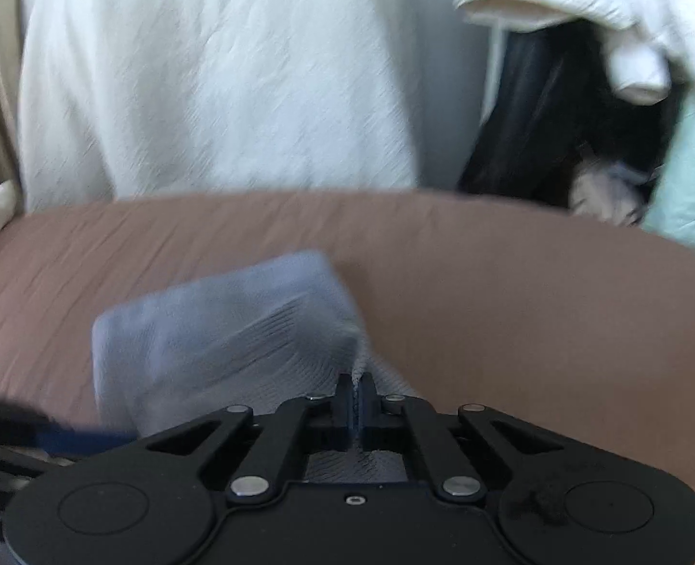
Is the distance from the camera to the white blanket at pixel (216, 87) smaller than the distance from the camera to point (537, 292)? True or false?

false

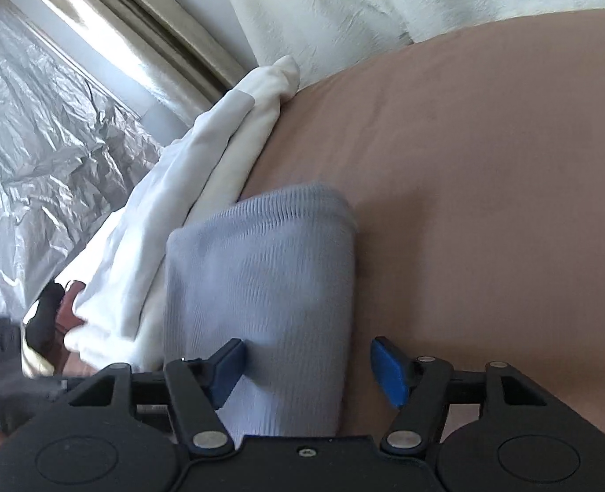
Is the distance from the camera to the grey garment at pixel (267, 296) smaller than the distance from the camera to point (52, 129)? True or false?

true

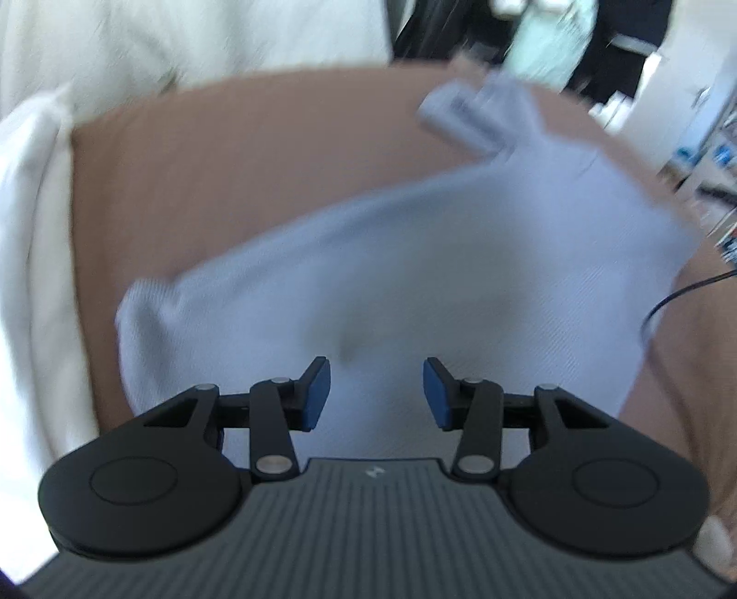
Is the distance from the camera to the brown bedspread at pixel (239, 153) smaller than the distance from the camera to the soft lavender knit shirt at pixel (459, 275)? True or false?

false

